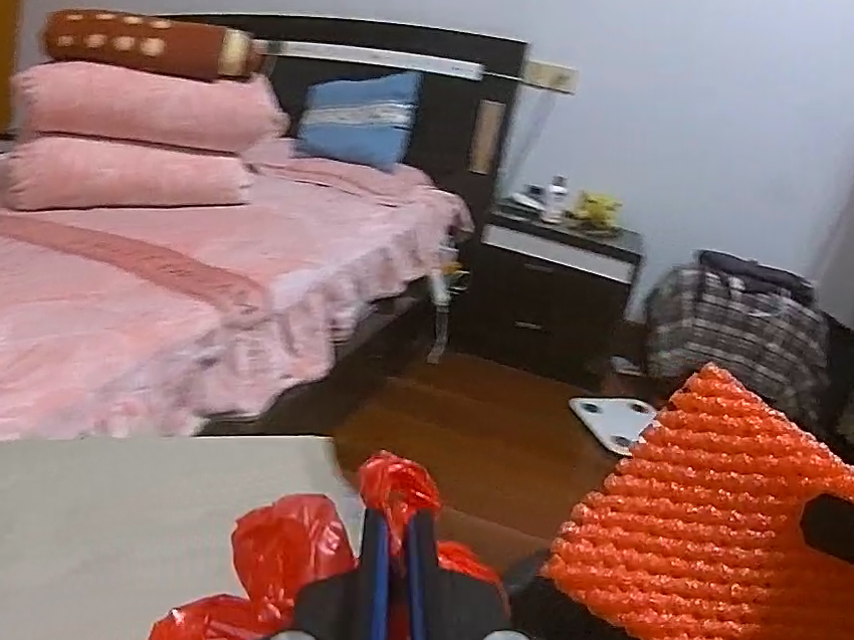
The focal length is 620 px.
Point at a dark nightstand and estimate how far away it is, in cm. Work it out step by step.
Pixel: (544, 298)
Edges: (468, 268), (623, 313)
Size in the image = √((623 - 468)² + (313 - 268)²) = 161 px
Actual size ≈ 49.1 cm
Depth = focal length · actual size / size in the image = 620 · 49.1 / 161 = 189.1 cm
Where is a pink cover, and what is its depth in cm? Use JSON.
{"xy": [52, 172], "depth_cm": 116.7}
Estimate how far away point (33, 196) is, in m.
1.175
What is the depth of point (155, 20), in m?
1.176
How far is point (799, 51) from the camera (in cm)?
155.4
